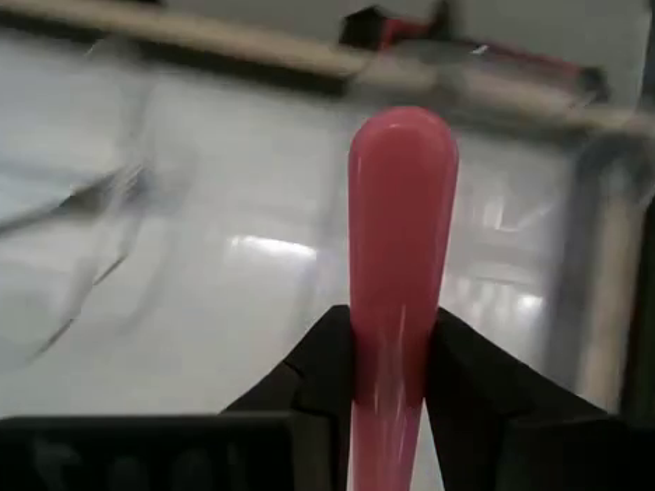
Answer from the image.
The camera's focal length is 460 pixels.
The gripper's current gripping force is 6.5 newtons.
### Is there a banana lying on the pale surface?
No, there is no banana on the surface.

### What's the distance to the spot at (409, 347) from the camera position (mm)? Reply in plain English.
Roughly 90 mm from the viewpoint.

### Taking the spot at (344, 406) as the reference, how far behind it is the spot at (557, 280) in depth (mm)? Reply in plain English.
Around 207 mm deeper.

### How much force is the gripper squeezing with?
The gripper is squeezing with a force of 6.5 newtons.

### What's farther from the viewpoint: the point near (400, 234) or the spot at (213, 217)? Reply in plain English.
The spot at (213, 217) sits farther back.

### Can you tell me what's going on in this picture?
A black gripper holds a long, rounded, pinkish-red object above a shiny whitish surface, with the background blurred.

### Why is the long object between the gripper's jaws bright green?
It's actually pinkish red.

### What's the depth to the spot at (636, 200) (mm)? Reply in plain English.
It's roughly 305 mm from the lens.

